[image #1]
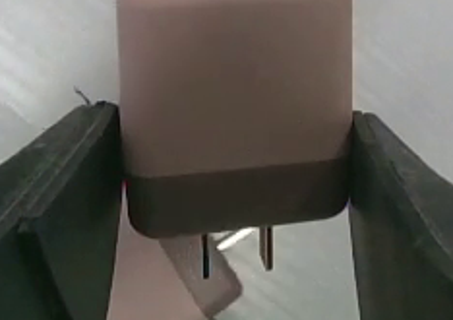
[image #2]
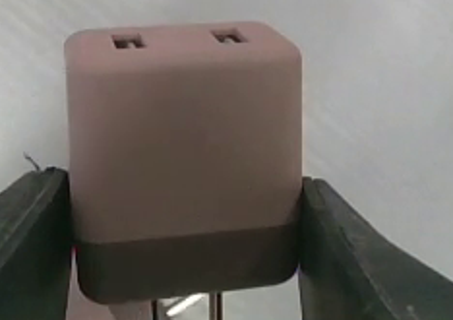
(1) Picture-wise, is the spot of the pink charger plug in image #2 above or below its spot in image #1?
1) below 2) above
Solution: 1
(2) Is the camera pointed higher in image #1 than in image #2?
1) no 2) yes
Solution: 1
